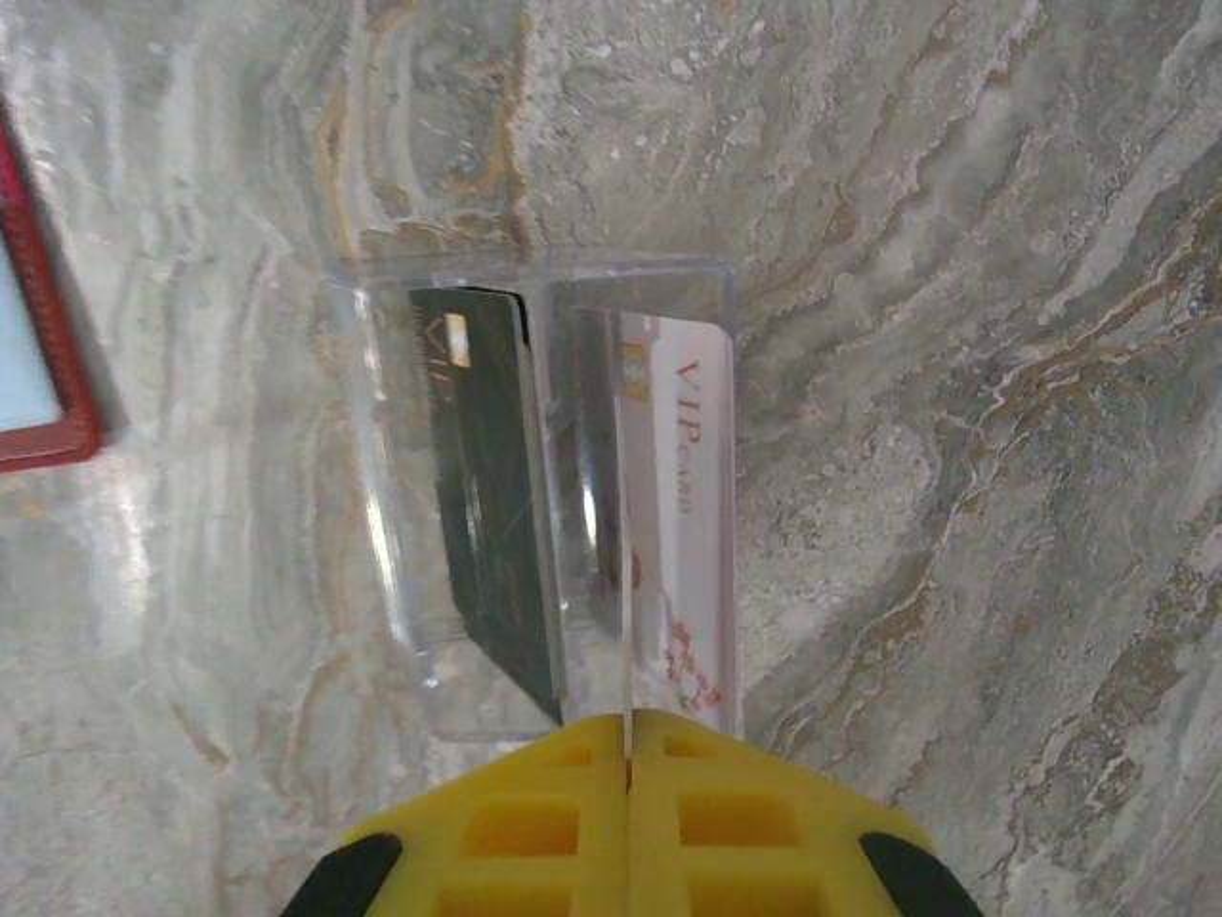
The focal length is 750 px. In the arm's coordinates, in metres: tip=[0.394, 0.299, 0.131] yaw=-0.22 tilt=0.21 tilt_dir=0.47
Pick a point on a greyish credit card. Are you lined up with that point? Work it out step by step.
Greyish credit card: at (472, 329)
Spot straight below the gripper: (569, 547)
Offset right in the picture: about -0.017 m
Offset up in the picture: about 0.042 m
Picture right, in the arm's axes = (cos(yaw), sin(yaw)) = (cos(-0.22), sin(-0.22)) = (0.976, -0.218)
Picture up, in the arm's axes = (-sin(yaw), cos(yaw)) = (0.218, 0.976)
Move = offset right * picture right + offset up * picture up = -0.017 * (0.976, -0.218) + 0.042 * (0.218, 0.976) = (-0.007, 0.045) m
Target = tip + move = (0.394, 0.299) + (-0.007, 0.045) = (0.387, 0.344) m
Distance to move = sqrt((-0.007)^2 + 0.045^2) = 0.046 m
Lined up (within 0.02 m)? 0.046 >= 0.02, so no
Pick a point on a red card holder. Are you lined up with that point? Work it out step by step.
Red card holder: at (65, 440)
Spot straight below the gripper: (569, 547)
Offset right in the picture: about -0.115 m
Offset up in the picture: about 0.015 m
Picture right, in the arm's axes = (cos(yaw), sin(yaw)) = (cos(-0.22), sin(-0.22)) = (0.976, -0.218)
Picture up, in the arm's axes = (-sin(yaw), cos(yaw)) = (0.218, 0.976)
Move = offset right * picture right + offset up * picture up = -0.115 * (0.976, -0.218) + 0.015 * (0.218, 0.976) = (-0.109, 0.040) m
Target = tip + move = (0.394, 0.299) + (-0.109, 0.040) = (0.285, 0.339) m
Distance to move = sqrt((-0.109)^2 + 0.040^2) = 0.116 m
Lined up (within 0.02 m)? 0.116 >= 0.02, so no
